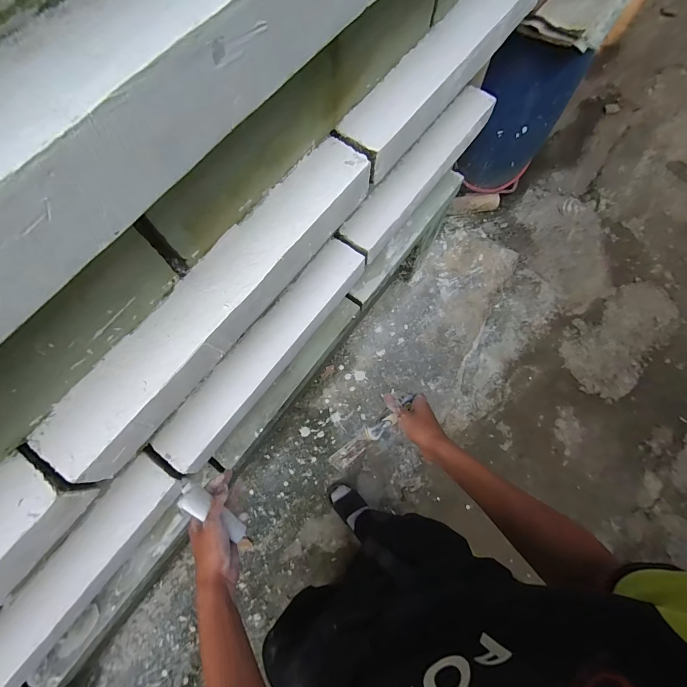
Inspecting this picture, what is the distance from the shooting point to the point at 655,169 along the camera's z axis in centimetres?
176.5

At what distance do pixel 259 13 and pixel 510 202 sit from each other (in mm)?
1878

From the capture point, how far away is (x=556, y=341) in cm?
158.7

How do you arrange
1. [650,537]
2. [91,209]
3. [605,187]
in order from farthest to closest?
[605,187], [650,537], [91,209]

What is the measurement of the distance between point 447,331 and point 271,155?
1.27 metres

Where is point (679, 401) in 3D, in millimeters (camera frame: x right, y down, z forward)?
(1422, 247, 1461)

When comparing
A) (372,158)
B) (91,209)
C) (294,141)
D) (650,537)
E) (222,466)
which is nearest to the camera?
(91,209)

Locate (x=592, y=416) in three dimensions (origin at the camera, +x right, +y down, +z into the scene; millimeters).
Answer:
(1061, 309, 1469)

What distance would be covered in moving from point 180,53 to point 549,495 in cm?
164.8

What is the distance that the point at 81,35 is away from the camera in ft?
0.73

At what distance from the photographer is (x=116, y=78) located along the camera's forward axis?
21.0 centimetres

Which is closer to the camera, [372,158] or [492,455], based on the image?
[372,158]

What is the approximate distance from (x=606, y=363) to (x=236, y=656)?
1.74 m

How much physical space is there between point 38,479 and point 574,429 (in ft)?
5.61

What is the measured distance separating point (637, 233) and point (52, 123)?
226.3 cm

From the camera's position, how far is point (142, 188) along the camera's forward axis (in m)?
0.26

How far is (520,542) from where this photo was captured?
444 mm

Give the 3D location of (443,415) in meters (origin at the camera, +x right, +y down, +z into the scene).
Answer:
(0.431, 0.309, 1.489)

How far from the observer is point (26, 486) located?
0.40 m

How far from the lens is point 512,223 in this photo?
178.3 centimetres

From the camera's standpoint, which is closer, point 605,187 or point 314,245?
point 314,245

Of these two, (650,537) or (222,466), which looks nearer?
(222,466)

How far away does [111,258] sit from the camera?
372mm
